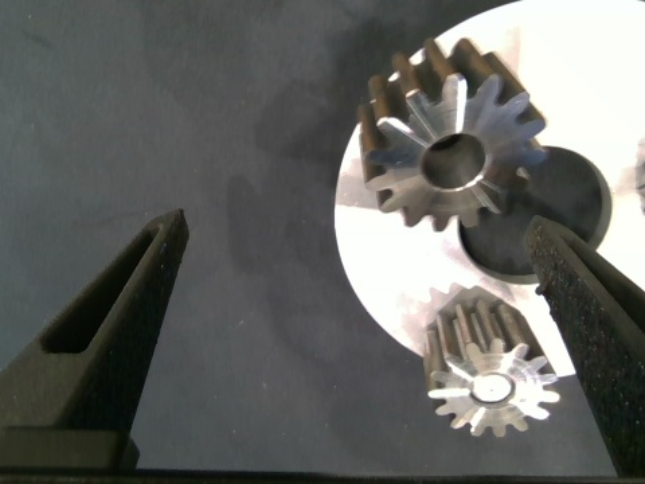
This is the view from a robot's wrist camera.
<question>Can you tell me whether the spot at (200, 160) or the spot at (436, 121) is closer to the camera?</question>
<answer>The spot at (436, 121).</answer>
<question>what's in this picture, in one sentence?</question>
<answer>metal gears sit on and around a shiny round plate on a dark surface, with two black gripper fingers at the sides.</answer>
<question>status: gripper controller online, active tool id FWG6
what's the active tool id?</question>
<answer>it's FWG6</answer>
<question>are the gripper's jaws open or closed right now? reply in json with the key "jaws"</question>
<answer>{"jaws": "open"}</answer>
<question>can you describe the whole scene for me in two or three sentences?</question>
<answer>it's a view down onto a dark, slightly scuffed surface with a shiny round plate on the right that has a dark round hole or spot in it. two toothed metal gears are on or by the plate, and the edge of something else just shows at the right side. black gripper fingers reach in from the left and right.</answer>
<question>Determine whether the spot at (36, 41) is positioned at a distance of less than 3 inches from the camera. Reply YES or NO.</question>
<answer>NO.</answer>
